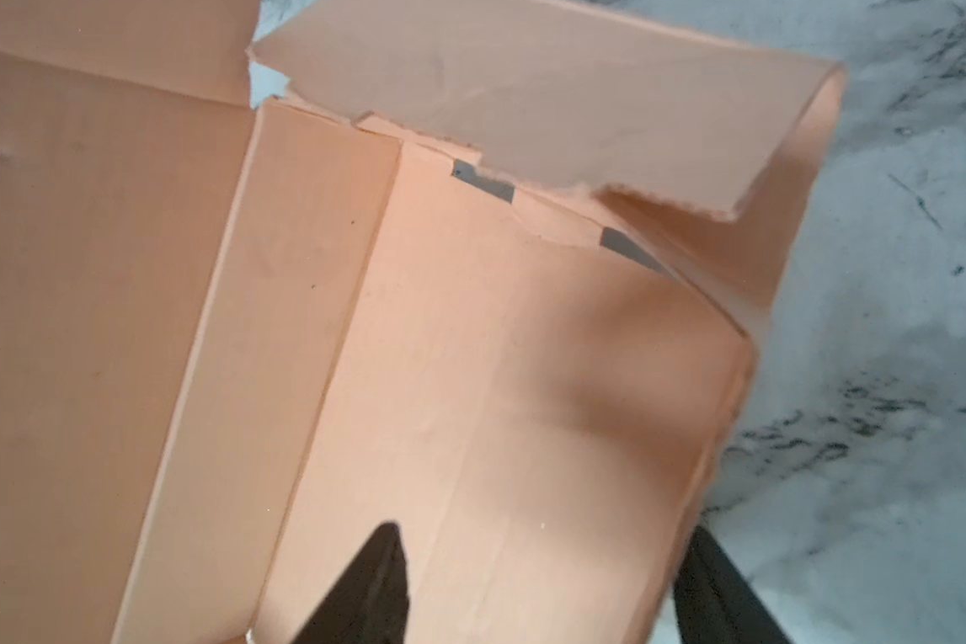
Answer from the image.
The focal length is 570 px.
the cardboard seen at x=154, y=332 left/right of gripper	Left.
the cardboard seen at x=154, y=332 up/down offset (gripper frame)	Up 2.1 centimetres.
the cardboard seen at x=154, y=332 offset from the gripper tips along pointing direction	3.2 centimetres.
